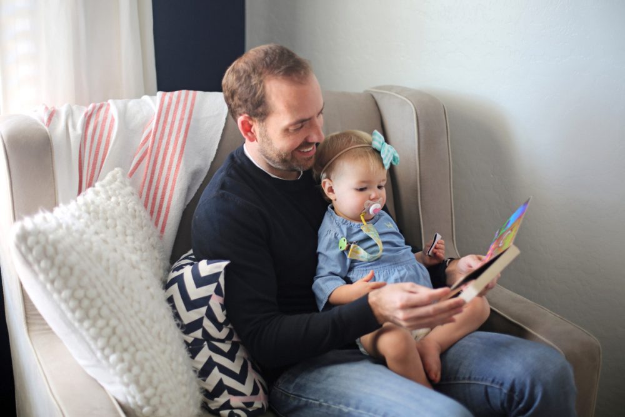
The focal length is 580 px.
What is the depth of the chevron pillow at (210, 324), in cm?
121.4
